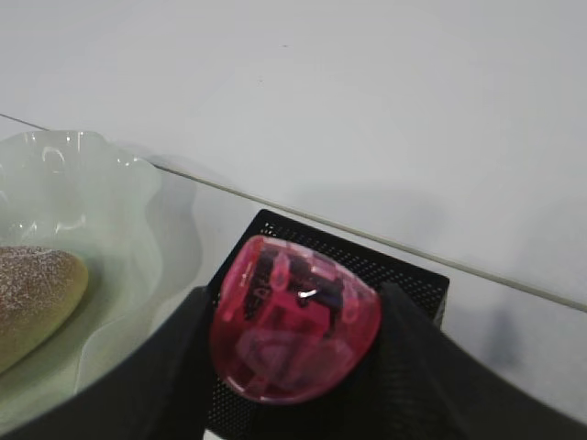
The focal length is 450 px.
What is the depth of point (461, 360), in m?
0.081
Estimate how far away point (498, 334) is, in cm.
23.0
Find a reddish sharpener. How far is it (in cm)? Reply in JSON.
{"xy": [296, 321], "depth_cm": 10.5}
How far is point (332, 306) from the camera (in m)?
0.104
